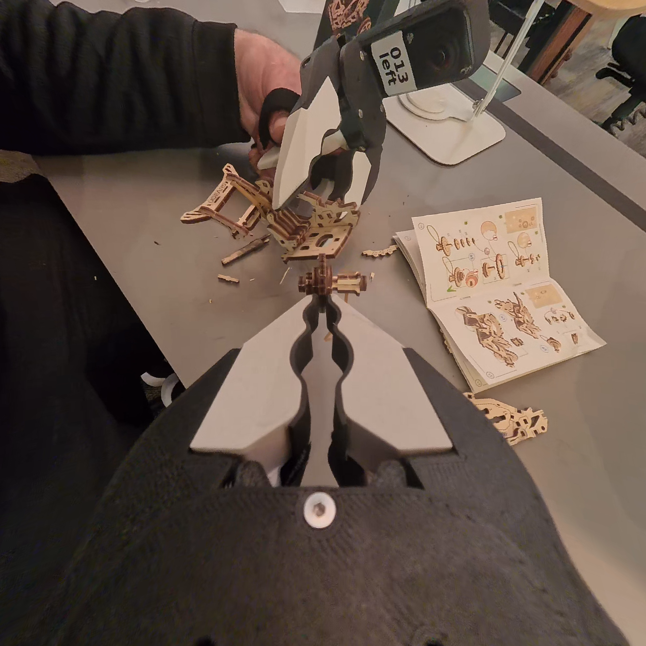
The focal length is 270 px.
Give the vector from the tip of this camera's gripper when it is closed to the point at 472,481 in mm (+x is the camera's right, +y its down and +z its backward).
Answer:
(31, 49, 95)

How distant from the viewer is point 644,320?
30.5cm

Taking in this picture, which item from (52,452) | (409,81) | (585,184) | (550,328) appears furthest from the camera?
(585,184)

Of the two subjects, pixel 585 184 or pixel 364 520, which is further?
pixel 585 184

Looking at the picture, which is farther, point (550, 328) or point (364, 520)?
point (550, 328)

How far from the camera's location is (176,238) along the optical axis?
25.3 centimetres

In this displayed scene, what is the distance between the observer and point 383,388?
0.080 meters

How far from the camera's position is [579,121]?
18.50 inches

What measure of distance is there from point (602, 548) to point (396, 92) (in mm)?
392

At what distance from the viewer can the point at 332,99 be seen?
18.8cm

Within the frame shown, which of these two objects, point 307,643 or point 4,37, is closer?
point 307,643

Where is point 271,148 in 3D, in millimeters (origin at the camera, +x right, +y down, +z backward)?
(-40, -136, -211)

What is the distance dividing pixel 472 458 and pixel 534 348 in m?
0.242

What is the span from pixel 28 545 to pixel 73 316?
154mm

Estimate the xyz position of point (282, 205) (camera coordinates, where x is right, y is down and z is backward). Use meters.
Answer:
(-0.025, -0.073, -0.168)

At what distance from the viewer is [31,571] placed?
0.160 metres

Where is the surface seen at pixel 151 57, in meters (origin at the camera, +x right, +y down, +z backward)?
(-0.140, -0.217, -0.222)

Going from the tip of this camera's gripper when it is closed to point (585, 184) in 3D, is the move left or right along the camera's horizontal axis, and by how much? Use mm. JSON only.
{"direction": "right", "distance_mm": 383}

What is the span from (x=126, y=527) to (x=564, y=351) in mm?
331

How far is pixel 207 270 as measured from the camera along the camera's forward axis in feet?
0.802

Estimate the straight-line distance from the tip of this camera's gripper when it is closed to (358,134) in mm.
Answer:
157

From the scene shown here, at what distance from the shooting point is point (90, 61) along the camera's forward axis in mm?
217

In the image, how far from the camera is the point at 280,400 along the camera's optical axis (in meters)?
0.076

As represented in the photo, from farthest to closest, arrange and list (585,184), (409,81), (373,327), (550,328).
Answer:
(585,184) → (550,328) → (409,81) → (373,327)

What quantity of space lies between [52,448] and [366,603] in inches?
9.65

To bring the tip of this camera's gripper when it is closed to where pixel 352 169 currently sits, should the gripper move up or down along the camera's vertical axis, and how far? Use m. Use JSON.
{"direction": "up", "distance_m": 0.105}

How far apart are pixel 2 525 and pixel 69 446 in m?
0.046
